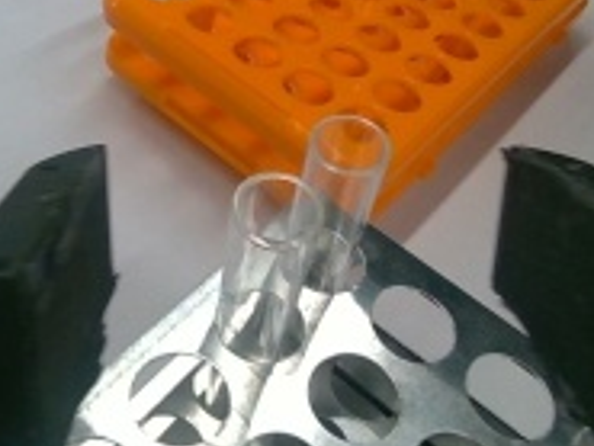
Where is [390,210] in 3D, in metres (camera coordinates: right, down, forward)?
(0.035, -0.005, 0.274)

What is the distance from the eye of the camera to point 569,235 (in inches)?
3.60

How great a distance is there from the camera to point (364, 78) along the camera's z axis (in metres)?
0.242

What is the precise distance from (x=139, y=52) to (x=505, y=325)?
17.0cm

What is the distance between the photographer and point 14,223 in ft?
0.257

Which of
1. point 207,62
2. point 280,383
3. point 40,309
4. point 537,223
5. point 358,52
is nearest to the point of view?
point 40,309

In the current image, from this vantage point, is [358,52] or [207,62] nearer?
[207,62]

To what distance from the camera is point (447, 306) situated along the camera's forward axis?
0.158m

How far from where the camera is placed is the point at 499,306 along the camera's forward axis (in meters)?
0.258

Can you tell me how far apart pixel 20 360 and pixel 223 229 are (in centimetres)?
17.9

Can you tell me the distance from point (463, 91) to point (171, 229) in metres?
0.115

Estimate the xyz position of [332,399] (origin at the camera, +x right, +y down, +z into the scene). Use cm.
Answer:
(0.6, 3.4, 13.7)

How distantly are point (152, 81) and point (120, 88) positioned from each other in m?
0.030

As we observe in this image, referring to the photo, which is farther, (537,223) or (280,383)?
(280,383)

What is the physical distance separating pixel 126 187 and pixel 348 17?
0.351 ft

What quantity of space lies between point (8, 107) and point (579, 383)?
23.2 cm

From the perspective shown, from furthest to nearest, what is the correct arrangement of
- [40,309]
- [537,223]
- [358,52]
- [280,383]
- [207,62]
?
[358,52] > [207,62] > [280,383] > [537,223] > [40,309]

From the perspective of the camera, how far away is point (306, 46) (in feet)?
0.806

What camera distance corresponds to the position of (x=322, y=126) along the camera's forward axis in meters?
0.130

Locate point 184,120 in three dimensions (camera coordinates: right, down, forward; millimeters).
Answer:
(-42, -38, 255)

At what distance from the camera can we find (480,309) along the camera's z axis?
16.0cm

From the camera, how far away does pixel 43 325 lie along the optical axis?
7.2cm

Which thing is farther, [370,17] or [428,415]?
[370,17]
